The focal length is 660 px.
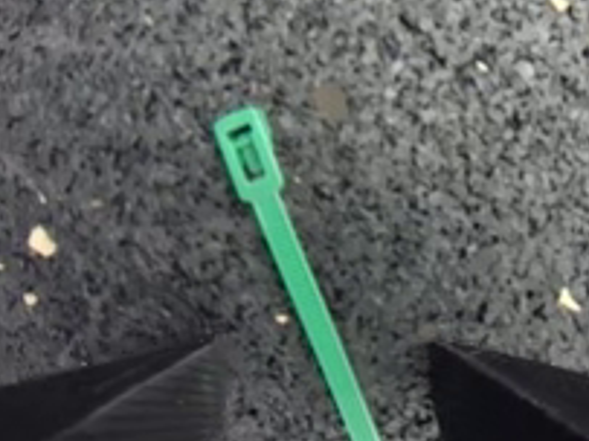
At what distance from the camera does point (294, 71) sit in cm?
11.3

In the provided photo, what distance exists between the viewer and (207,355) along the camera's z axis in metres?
0.114

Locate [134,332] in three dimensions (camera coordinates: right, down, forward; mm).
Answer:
(-29, 21, 118)

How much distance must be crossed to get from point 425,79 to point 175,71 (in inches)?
1.74

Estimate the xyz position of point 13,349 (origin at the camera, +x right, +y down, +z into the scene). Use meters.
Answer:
(-0.055, 0.026, 0.119)

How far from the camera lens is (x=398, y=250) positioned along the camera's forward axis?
0.115 metres

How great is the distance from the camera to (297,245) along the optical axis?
11.5cm

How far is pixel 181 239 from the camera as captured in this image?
11.6cm

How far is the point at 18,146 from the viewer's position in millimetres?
117

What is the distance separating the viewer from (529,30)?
11.1 cm

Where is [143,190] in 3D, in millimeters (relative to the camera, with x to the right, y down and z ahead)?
(-27, -5, 116)

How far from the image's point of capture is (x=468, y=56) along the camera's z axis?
0.367 feet

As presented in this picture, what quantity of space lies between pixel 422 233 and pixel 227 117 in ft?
0.129

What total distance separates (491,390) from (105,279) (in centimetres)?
7.0

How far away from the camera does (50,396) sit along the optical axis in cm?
8.2

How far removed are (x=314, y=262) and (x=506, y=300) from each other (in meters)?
0.035

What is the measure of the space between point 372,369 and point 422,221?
2.8 centimetres
